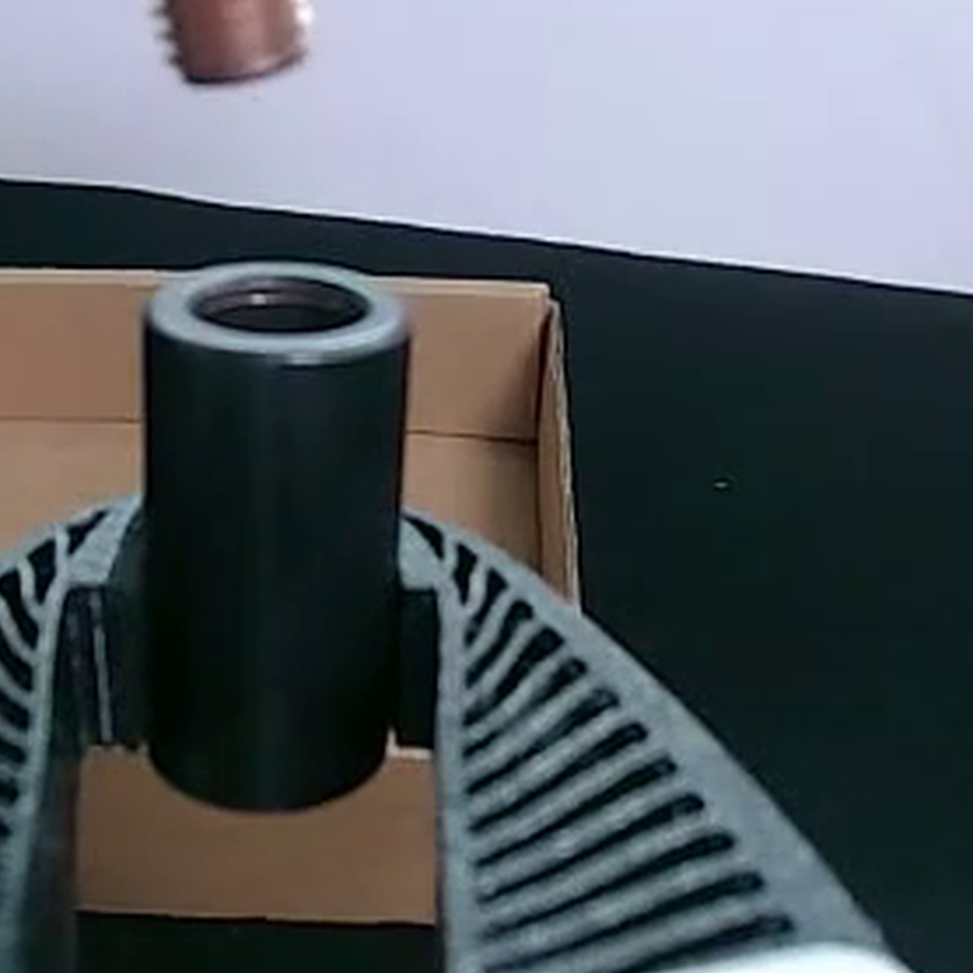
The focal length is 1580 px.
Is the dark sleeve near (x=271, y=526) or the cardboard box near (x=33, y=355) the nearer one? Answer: Should be the dark sleeve.
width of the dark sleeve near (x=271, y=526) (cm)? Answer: 1.8 centimeters, roughly.
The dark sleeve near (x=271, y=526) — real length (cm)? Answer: 4.1 centimeters.
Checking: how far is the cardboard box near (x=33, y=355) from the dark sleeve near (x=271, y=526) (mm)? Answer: The distance is about 282 millimeters.
